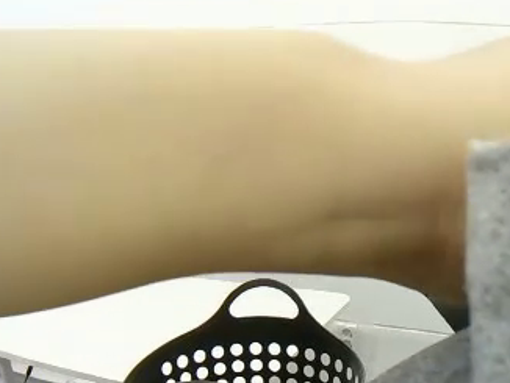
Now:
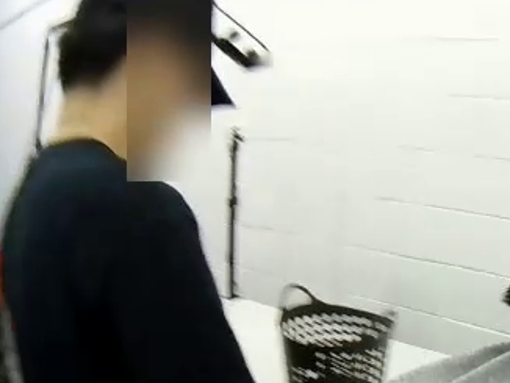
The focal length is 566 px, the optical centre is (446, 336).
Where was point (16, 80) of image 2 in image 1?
out of view
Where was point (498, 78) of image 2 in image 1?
[291, 6]
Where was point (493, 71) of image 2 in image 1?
out of view
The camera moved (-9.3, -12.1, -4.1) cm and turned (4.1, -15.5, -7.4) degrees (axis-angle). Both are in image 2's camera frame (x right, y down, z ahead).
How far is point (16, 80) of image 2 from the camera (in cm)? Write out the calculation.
Match in image 1: out of view, so can't triangulate
Depth ≈ 290.5 cm
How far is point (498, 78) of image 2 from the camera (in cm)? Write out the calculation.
Match in image 1: (291, 6)
Lens distortion: too large to triangulate
Depth ≈ 168.9 cm
